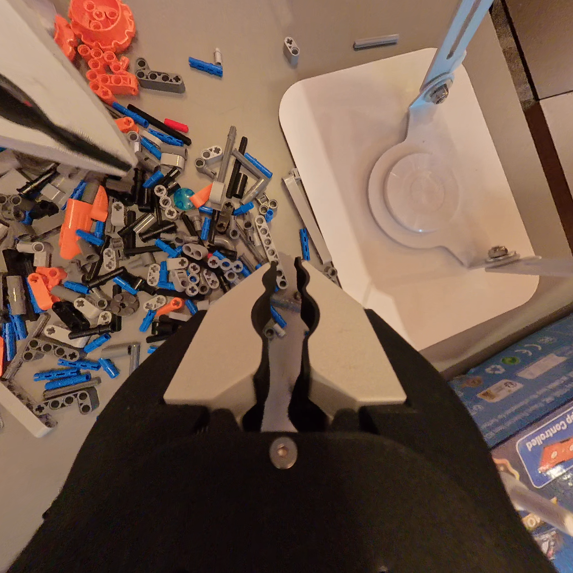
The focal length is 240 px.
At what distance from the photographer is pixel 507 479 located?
0.085 meters

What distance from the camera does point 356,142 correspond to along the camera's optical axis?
189mm

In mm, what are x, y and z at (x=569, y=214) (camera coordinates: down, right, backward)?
(-64, 253, -215)

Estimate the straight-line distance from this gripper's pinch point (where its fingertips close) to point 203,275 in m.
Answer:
0.062

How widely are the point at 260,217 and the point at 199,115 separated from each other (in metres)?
0.089

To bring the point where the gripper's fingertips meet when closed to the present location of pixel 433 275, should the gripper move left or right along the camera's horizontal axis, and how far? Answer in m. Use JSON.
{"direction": "right", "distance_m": 0.117}

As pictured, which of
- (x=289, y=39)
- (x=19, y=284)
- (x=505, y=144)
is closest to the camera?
(x=19, y=284)

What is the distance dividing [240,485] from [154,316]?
0.471 feet

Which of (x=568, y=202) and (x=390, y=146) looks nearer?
(x=390, y=146)

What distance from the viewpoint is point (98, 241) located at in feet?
0.514

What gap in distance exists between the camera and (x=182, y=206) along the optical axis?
17.0 cm

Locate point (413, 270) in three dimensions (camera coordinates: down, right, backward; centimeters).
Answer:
(-1.2, 10.0, -19.0)

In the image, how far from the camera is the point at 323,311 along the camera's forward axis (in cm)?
9.4

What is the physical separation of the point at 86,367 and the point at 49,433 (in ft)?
0.159

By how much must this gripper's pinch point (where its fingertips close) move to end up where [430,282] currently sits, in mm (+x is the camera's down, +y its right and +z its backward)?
(12, 114, -39)

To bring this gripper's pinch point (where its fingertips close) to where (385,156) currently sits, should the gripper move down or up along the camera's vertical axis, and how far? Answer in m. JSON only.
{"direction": "up", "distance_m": 0.085}

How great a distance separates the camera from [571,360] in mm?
161

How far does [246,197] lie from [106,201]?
0.308 feet

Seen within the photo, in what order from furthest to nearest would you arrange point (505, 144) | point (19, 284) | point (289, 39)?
point (505, 144), point (289, 39), point (19, 284)

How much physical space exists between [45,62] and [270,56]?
0.164 metres

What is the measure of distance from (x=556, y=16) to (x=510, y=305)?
27.3 centimetres

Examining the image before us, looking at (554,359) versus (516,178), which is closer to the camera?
(554,359)

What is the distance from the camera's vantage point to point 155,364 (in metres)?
0.072

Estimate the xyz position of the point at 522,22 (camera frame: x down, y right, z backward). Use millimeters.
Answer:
(-239, 213, -217)

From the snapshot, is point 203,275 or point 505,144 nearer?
point 203,275

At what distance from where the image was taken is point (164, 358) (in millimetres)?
74

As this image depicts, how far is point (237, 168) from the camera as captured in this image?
0.176 meters
